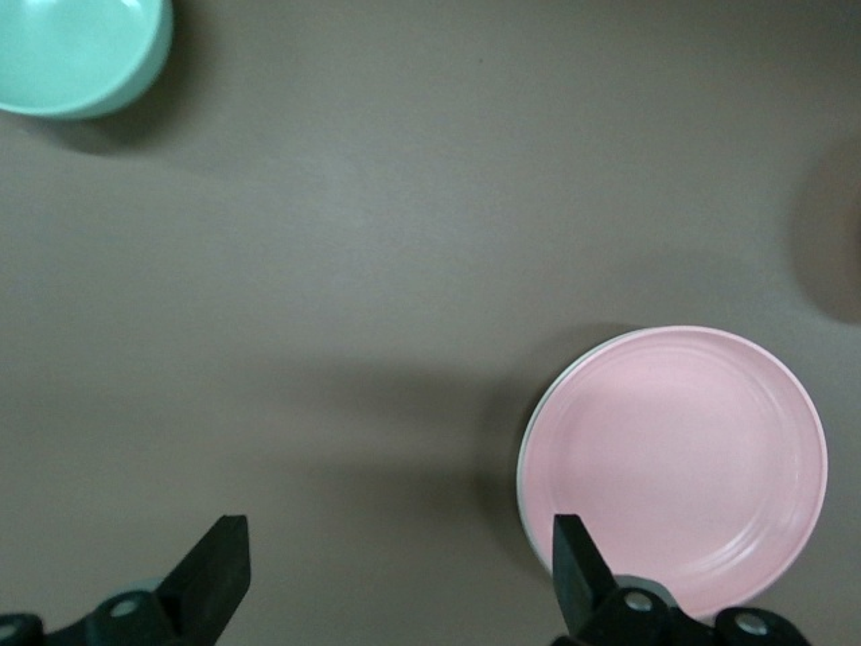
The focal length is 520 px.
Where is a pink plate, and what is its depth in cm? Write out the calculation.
Location: (677, 436)
Edge pixels: (533, 415), (819, 510)
Size in the image = √((819 − 533)² + (510 − 415)²) = 301 px
Real size ≈ 20.5 cm
Depth = focal length × real size / size in the image = 520 × 20.5 / 301 = 35.4 cm
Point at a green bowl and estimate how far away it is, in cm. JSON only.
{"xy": [78, 59], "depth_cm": 31.3}
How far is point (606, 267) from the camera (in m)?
0.350
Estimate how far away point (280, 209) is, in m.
0.339
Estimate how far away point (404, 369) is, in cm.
35.0
